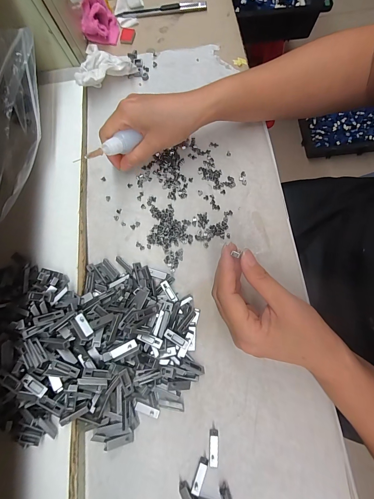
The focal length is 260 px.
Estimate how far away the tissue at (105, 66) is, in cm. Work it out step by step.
Edge pixels: (75, 72), (136, 72)
True span ~ 8.2 cm
Span in pixels = 136 - 75 = 61 px
Distance from the camera = focal length * true span / span in pixels = 260 * 8.2 / 61 = 35.0 cm
